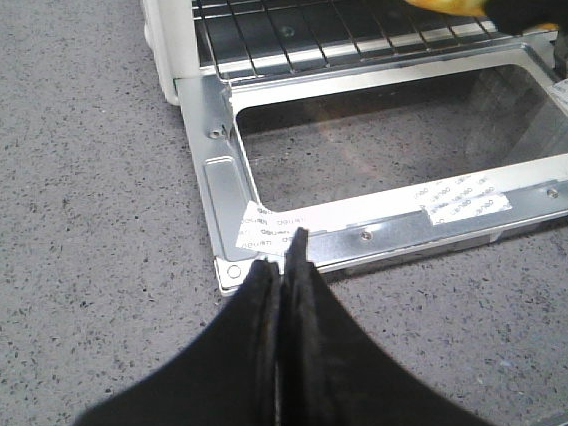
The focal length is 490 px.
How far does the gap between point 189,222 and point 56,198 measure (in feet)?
0.29

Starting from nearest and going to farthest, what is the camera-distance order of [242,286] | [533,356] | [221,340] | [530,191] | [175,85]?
[221,340] → [242,286] → [533,356] → [530,191] → [175,85]

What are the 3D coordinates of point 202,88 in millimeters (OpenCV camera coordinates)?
(-55, -85, 330)

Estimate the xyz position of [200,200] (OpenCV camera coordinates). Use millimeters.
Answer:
(-55, -8, 326)

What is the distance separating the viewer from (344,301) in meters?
0.29

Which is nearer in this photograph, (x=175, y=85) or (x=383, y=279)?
(x=383, y=279)

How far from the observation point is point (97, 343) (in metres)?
0.27

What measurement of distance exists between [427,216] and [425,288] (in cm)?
4.4

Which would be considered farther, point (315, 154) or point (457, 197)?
point (315, 154)

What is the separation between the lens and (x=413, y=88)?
0.40m

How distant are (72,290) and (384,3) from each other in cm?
32.1

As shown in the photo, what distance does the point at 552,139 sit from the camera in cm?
34.6

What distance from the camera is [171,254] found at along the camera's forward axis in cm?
30.1

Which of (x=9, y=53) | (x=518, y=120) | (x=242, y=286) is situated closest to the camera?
(x=242, y=286)

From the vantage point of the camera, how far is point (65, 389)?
0.830 feet

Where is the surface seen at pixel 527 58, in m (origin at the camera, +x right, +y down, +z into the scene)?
(0.185, -0.117, 0.367)

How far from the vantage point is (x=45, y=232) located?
0.31 m

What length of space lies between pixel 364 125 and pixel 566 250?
0.521ft

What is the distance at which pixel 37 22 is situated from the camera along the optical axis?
44.0 cm

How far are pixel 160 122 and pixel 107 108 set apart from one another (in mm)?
45

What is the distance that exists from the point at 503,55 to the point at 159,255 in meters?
0.29

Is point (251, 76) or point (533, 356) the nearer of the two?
point (533, 356)

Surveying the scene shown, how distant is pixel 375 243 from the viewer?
0.881 ft
